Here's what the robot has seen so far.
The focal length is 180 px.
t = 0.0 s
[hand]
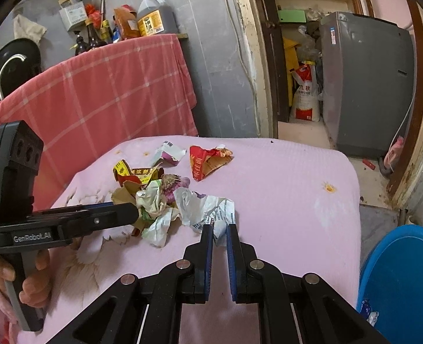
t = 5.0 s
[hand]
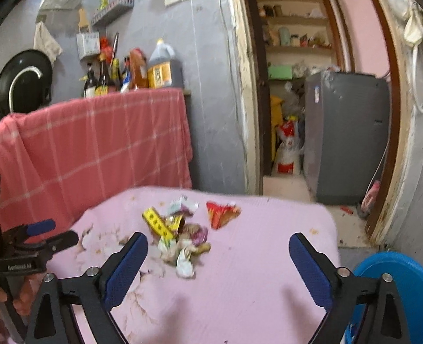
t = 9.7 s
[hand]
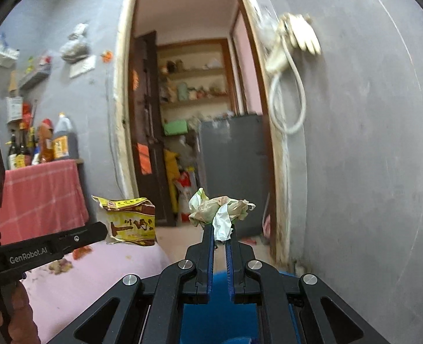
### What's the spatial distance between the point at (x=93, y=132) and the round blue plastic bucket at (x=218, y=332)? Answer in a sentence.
As the crow flies, the point at (x=93, y=132) to the round blue plastic bucket at (x=218, y=332) is 36.1 in.

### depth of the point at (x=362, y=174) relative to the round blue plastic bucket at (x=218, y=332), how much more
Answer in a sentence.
The camera's distance to the point at (x=362, y=174) is greater than its distance to the round blue plastic bucket at (x=218, y=332) by 3.2 in.

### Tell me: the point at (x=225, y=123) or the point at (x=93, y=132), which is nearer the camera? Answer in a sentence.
Looking at the point at (x=225, y=123) and the point at (x=93, y=132), what sits nearer the lens is the point at (x=93, y=132).

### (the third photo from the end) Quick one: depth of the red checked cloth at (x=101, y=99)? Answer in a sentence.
Looking through the camera, the red checked cloth at (x=101, y=99) is about 12.8 in away.

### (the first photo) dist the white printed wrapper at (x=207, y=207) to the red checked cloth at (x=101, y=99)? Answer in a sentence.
Taking depth into account, the white printed wrapper at (x=207, y=207) and the red checked cloth at (x=101, y=99) are 14.3 in apart.

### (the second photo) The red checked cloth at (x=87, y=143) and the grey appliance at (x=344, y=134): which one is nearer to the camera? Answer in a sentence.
Of the red checked cloth at (x=87, y=143) and the grey appliance at (x=344, y=134), the one in front from the camera's view is the red checked cloth.

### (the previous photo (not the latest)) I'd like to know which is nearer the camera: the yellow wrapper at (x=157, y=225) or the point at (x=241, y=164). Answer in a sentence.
Checking the yellow wrapper at (x=157, y=225) against the point at (x=241, y=164), the one with less depth is the yellow wrapper at (x=157, y=225).

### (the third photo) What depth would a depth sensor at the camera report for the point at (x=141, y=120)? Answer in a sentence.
The distance between the lens and the point at (x=141, y=120) is 58.6 in.

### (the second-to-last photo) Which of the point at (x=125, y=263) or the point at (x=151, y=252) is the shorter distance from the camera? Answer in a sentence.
In the comparison between the point at (x=125, y=263) and the point at (x=151, y=252), the closer to the camera is the point at (x=125, y=263).

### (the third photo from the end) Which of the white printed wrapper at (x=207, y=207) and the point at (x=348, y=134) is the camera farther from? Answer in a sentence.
Checking the white printed wrapper at (x=207, y=207) against the point at (x=348, y=134), the farther from the camera turns out to be the point at (x=348, y=134).

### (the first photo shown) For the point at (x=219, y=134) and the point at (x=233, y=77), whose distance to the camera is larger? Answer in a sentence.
Of the point at (x=219, y=134) and the point at (x=233, y=77), the one sitting further away is the point at (x=219, y=134).

